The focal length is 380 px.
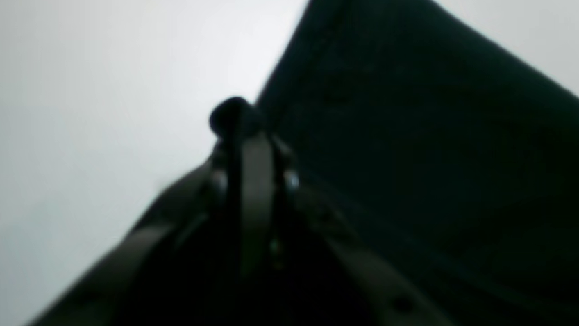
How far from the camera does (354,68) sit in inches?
6.34

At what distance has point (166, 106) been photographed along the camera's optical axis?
0.452 feet

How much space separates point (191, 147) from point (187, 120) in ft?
0.03

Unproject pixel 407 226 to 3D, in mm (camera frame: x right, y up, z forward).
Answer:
(50, -28, 171)

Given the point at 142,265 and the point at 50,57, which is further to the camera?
the point at 50,57

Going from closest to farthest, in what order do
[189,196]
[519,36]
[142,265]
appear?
[142,265] < [189,196] < [519,36]

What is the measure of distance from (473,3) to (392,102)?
2.50 inches

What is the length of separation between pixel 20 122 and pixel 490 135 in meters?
0.19

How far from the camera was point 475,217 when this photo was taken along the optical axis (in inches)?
7.06

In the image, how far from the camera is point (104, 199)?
12.6cm

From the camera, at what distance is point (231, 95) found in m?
0.14

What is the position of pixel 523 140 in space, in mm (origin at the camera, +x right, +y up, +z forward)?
(105, 10, 185)

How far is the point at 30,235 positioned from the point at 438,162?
0.539ft

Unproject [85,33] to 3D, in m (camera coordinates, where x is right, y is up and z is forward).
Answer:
(-0.076, 0.048, 0.134)

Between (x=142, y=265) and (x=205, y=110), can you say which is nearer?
(x=142, y=265)

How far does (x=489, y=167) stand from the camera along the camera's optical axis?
182 millimetres

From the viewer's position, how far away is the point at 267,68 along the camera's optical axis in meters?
0.15

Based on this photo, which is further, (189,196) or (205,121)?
(205,121)

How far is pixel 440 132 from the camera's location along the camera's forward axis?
17.5 cm

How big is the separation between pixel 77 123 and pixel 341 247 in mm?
104

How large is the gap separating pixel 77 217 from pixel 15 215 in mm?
20

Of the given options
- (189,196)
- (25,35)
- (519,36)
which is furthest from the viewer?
(519,36)

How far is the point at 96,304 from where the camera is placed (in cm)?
5.6
